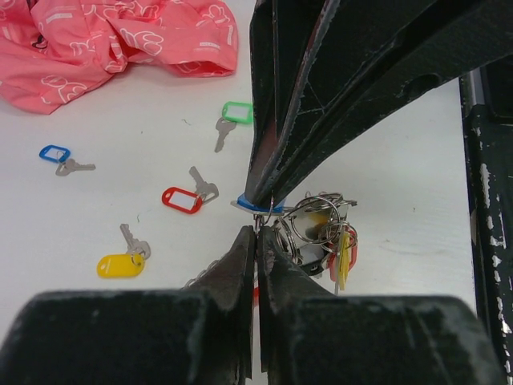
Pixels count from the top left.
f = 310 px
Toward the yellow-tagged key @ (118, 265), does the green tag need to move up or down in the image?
down
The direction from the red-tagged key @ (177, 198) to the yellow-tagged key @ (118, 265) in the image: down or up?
down
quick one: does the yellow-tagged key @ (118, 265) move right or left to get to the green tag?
right
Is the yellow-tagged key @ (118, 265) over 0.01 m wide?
yes
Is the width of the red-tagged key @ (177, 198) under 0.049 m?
yes
